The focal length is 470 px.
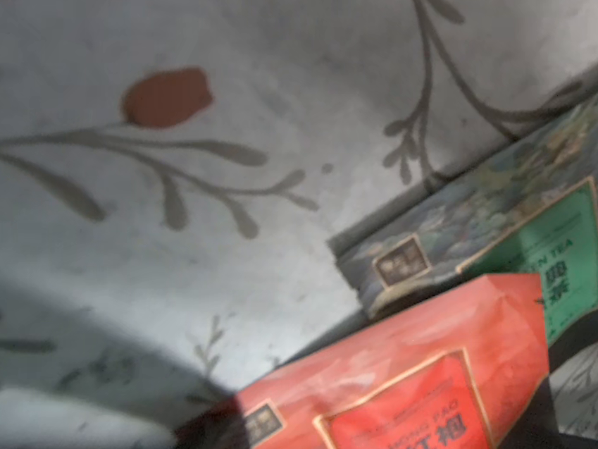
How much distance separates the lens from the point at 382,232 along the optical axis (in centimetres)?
9.2

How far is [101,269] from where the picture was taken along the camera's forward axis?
8.4 centimetres

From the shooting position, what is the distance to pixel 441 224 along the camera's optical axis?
94 mm

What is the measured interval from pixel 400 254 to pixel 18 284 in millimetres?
59

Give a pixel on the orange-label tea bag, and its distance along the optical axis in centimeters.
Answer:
(399,407), 11.6 centimeters

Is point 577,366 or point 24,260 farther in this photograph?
point 577,366

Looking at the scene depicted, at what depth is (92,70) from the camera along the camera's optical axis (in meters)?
0.069

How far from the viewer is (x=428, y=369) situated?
11.2 cm

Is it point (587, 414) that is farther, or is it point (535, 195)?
point (587, 414)

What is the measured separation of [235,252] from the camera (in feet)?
0.288

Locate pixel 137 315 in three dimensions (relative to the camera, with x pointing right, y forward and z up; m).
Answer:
(-0.024, 0.089, -0.013)

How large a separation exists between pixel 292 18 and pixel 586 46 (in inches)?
2.39

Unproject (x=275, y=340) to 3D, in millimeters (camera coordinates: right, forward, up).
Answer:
(-3, 101, -21)

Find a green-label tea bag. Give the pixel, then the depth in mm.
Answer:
[508,224], 97 mm

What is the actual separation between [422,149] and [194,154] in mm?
38

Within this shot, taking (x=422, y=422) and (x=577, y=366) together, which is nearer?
(x=422, y=422)

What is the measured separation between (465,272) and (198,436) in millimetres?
58

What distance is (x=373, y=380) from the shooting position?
0.111 m

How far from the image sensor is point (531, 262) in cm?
10.3
